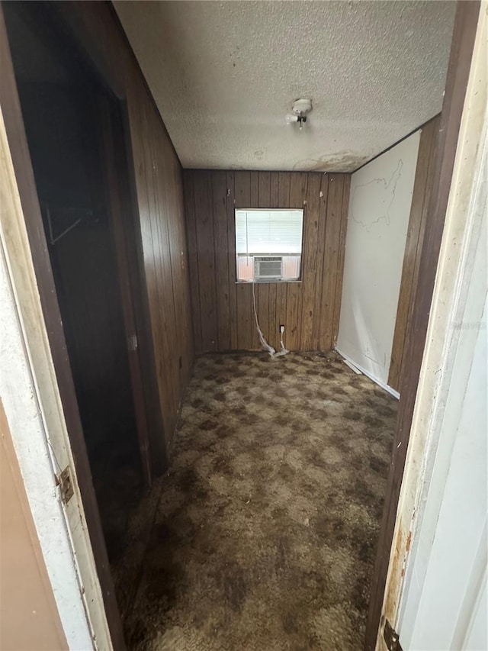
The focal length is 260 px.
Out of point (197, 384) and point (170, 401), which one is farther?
point (197, 384)

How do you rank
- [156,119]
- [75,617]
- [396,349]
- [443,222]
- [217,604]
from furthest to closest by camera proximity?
[396,349] → [156,119] → [217,604] → [75,617] → [443,222]

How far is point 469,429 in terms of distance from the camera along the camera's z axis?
50 cm

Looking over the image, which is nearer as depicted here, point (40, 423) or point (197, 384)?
point (40, 423)

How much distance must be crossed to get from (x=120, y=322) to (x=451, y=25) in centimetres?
226

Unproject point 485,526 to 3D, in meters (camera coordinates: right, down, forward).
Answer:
(0.46, 0.39, 0.50)

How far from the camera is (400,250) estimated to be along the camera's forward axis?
2482 millimetres

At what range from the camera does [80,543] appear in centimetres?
58

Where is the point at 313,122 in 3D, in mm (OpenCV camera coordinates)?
(548, -1592, 2029)

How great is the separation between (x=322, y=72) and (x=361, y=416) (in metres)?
2.46

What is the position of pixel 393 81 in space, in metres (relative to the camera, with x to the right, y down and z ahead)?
(0.90, -1.47, 1.56)

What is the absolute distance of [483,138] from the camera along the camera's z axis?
1.37ft

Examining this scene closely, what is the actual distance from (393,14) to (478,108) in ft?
4.17

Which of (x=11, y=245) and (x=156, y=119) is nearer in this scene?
(x=11, y=245)

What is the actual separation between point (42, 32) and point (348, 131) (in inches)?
83.8

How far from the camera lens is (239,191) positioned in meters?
3.27

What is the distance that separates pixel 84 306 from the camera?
172 centimetres

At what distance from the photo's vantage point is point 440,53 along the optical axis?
135cm

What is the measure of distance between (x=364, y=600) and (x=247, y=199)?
3561 millimetres

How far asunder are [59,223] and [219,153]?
1862 millimetres

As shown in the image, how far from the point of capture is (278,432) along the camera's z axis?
6.87ft

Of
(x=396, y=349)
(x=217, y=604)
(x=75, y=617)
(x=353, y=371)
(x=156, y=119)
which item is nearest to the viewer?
(x=75, y=617)

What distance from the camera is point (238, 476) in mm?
1679
